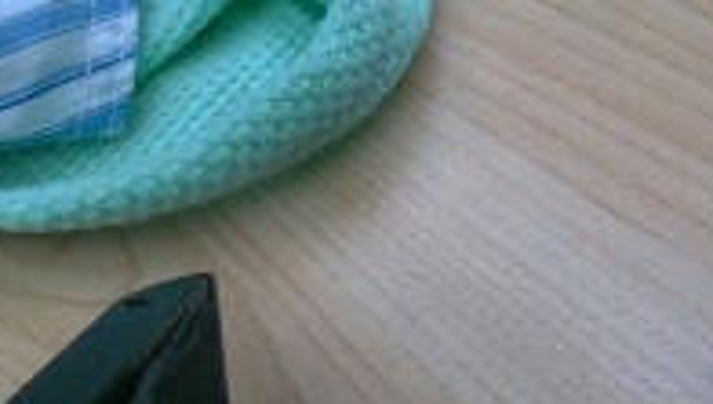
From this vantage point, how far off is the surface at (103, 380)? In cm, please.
7.0 cm
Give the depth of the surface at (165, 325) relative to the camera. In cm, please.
8.0 cm
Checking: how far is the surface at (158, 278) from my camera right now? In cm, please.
12.1 cm
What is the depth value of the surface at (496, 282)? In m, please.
0.115 m
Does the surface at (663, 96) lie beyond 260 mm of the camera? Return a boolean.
false
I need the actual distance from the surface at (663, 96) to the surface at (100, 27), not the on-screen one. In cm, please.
9.1 cm
